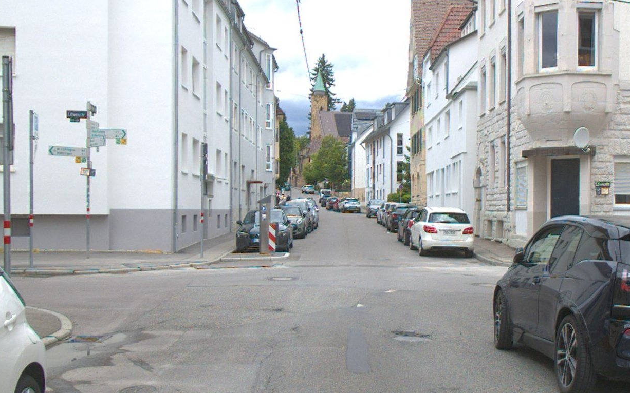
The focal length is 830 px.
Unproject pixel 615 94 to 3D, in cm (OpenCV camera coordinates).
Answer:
(902, -292, 2461)

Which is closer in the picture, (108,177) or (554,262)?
(554,262)

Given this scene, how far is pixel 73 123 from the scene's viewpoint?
25.8 m

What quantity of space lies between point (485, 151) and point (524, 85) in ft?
32.2

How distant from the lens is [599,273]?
710cm

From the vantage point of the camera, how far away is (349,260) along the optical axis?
24.3 metres

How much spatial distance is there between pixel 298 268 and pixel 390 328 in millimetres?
10239

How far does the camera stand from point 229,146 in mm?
39640

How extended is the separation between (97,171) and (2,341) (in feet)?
71.7

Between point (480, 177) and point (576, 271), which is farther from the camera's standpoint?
point (480, 177)

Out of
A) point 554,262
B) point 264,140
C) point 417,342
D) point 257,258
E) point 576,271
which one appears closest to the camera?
point 576,271

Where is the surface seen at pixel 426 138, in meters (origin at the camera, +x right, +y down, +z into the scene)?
(8.38, -4.15, 62.47)

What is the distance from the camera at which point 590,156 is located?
2449 centimetres

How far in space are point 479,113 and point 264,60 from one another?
2564cm

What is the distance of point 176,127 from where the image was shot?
88.2ft

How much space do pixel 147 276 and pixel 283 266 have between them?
12.8 ft

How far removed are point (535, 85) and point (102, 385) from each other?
19.8m

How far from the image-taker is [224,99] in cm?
3795

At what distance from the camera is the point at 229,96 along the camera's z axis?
39.4 metres

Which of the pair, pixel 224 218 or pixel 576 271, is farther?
pixel 224 218

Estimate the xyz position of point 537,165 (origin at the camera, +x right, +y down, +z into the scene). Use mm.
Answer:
(6988, -933, 25762)

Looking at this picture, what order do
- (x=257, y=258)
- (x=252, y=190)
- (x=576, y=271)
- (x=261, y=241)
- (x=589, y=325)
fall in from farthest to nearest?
(x=252, y=190), (x=261, y=241), (x=257, y=258), (x=576, y=271), (x=589, y=325)

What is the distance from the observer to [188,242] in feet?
94.9
